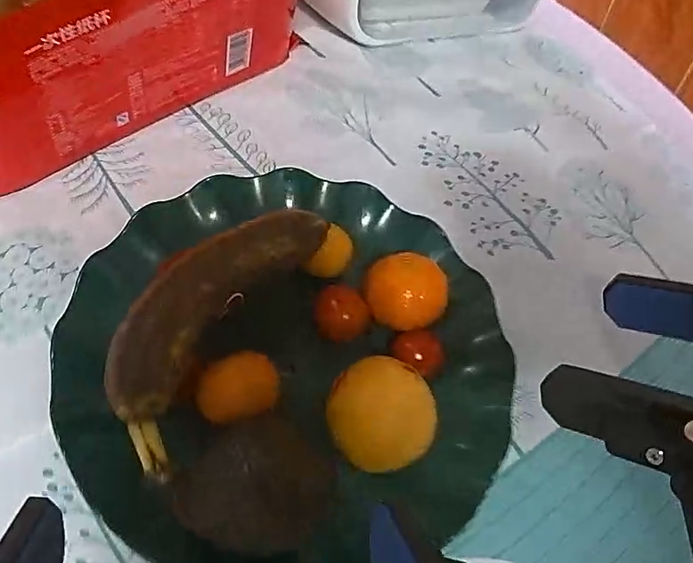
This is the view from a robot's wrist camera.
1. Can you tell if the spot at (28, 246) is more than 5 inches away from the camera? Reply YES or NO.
YES
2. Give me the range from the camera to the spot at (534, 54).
About 0.519 metres
